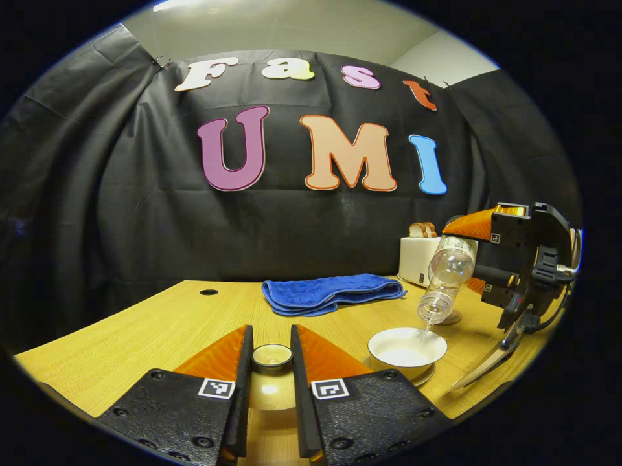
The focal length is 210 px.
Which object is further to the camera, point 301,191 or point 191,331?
point 301,191

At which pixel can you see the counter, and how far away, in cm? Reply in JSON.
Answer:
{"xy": [144, 330], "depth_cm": 22.2}

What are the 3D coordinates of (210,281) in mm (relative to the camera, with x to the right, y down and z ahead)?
(-343, 194, 643)

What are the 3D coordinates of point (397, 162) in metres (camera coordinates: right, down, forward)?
(0.345, -0.302, 0.714)

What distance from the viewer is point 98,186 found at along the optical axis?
14.67 inches

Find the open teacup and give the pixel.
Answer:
[406, 349]

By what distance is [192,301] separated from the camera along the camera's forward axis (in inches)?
16.26

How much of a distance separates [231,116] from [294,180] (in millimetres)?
379

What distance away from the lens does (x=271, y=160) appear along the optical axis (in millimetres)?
645

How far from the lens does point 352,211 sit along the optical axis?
27.29 inches

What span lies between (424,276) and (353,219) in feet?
1.04

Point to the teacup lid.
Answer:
[271,358]

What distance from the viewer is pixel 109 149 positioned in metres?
0.38

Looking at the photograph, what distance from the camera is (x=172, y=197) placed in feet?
1.91

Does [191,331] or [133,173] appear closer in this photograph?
[191,331]

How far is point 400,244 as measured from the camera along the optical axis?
0.72 meters

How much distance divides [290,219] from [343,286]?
0.30 m

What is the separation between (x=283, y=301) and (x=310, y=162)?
49.5 centimetres

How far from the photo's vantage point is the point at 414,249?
2.019 feet

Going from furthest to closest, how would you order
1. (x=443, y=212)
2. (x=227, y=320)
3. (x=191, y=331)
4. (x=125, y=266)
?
1. (x=443, y=212)
2. (x=125, y=266)
3. (x=227, y=320)
4. (x=191, y=331)
